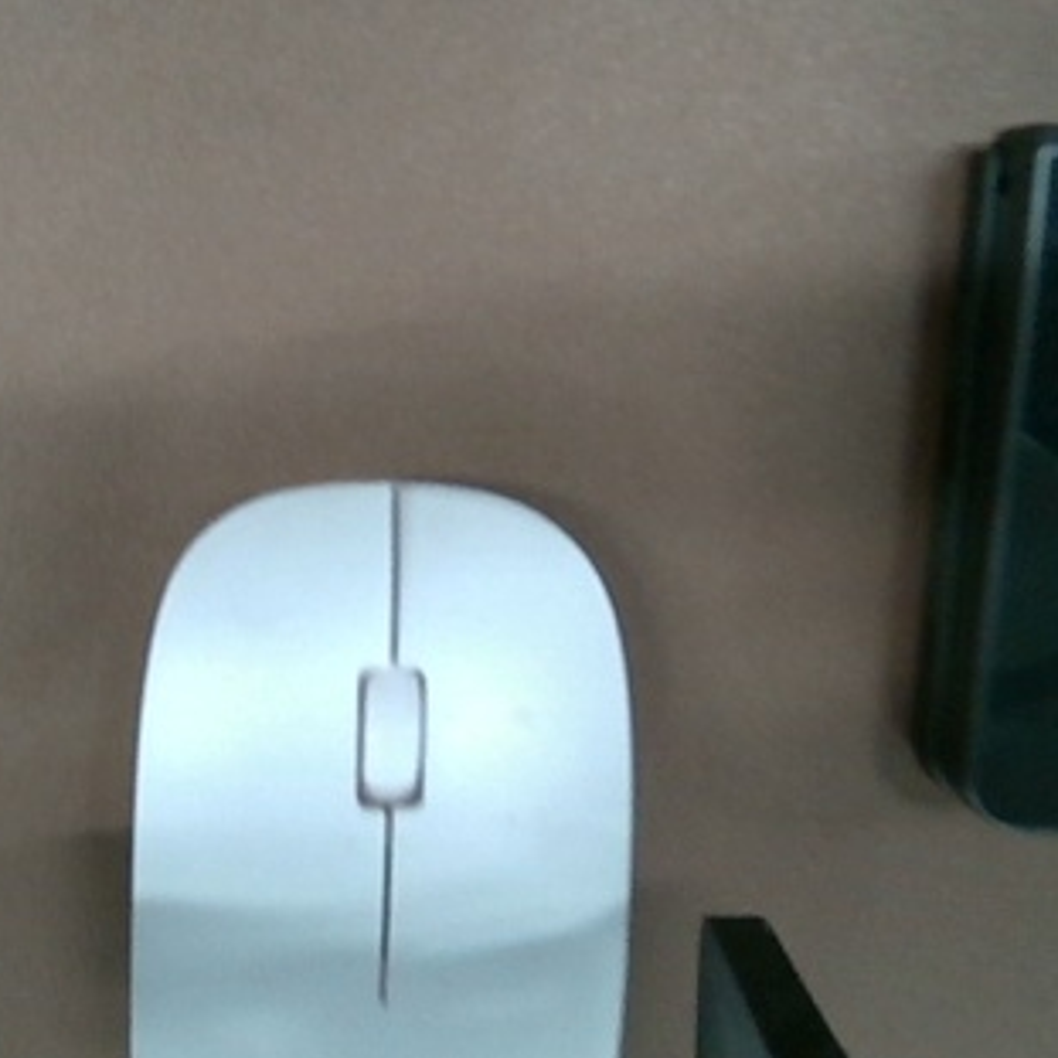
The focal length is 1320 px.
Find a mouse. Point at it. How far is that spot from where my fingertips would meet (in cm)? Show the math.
Where the fingertips would meet: at (312, 996), depth ≈ 16.4 cm
Mouse: at (389, 705), depth ≈ 14.0 cm
Forward = object depth - fingertip depth = 14.0 - 16.4 = -2.4 cm
Right of the fingertips ≈ 1.0 cm
Down from the fingertips ≈ -4.0 cm
Straight-line distance = √(forward² + right² + down²) = √((-2.4)² + 1.0² + (-4.0)²) = 4.8 cm
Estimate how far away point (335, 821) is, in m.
0.14
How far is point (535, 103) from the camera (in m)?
0.15
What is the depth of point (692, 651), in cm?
16.5
